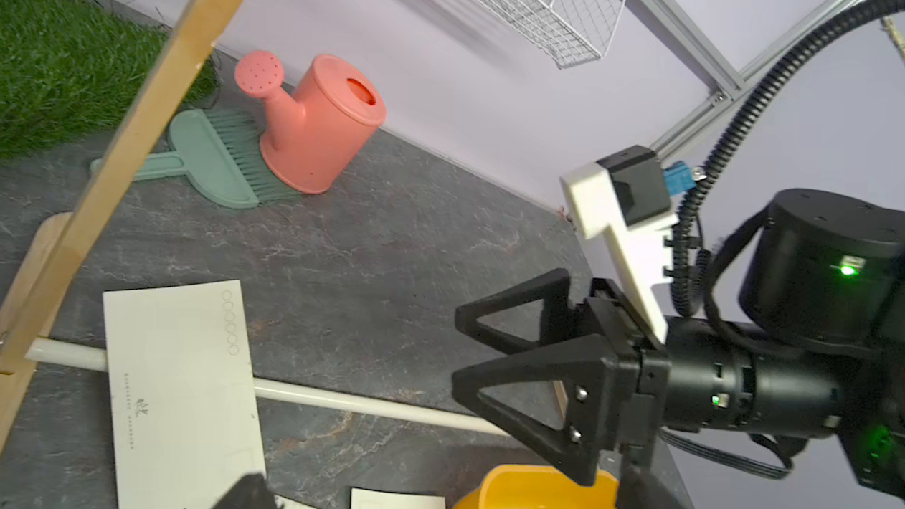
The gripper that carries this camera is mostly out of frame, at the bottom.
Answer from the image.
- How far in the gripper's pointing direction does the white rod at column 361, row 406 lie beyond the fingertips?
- About 27 centimeters
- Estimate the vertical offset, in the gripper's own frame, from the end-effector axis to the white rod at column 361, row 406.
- Down: 26 centimeters
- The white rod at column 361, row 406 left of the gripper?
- Yep
